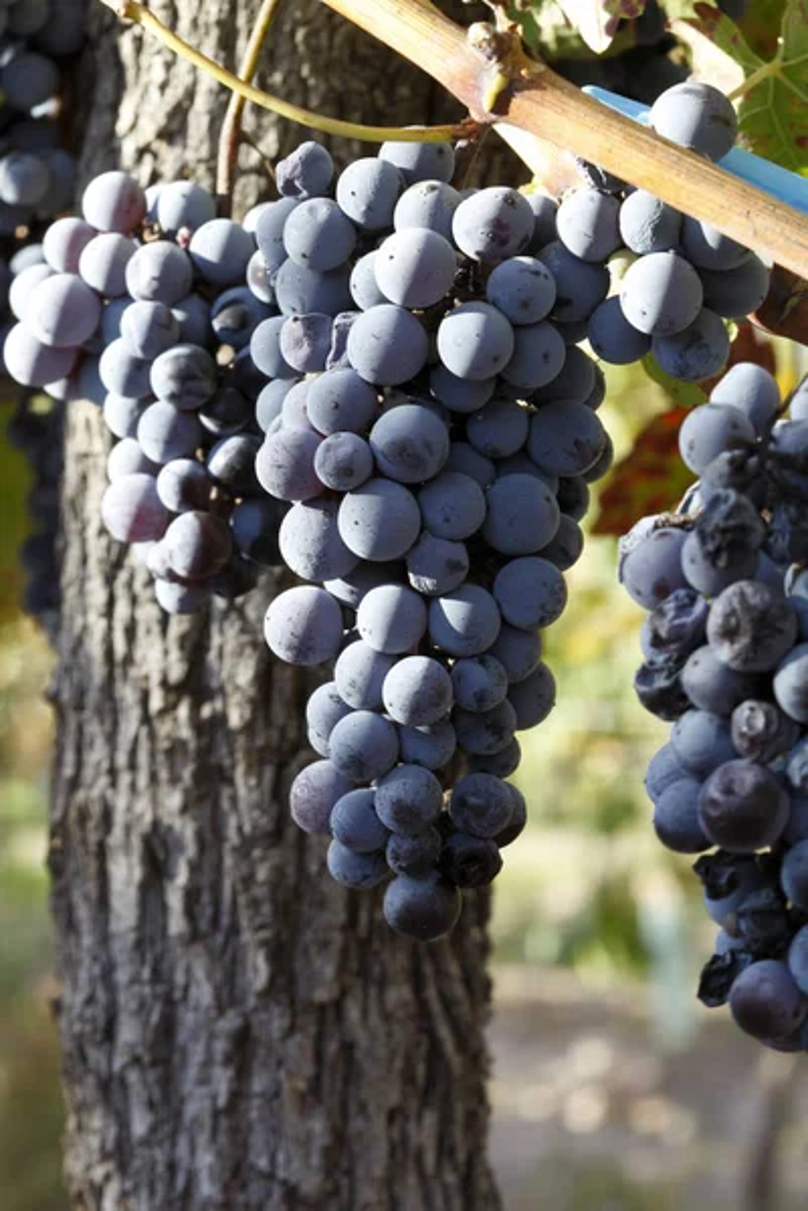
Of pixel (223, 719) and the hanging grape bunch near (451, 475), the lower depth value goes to the hanging grape bunch near (451, 475).
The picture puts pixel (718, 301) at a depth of 0.424 m.
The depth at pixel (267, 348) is 0.449 m.
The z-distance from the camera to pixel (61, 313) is 0.480 m.
